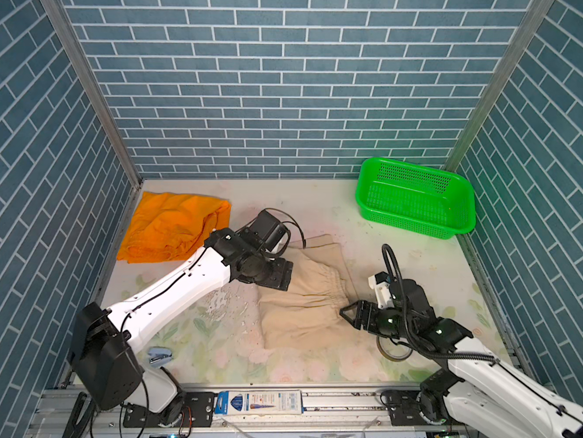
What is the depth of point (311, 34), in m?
0.875
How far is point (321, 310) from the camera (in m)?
0.856
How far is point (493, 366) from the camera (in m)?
0.527
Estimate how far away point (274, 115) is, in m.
1.067
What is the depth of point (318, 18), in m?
0.841
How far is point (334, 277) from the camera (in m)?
0.929
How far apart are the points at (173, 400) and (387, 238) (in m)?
0.775
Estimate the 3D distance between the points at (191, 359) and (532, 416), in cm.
69.9
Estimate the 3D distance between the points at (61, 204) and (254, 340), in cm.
62.3
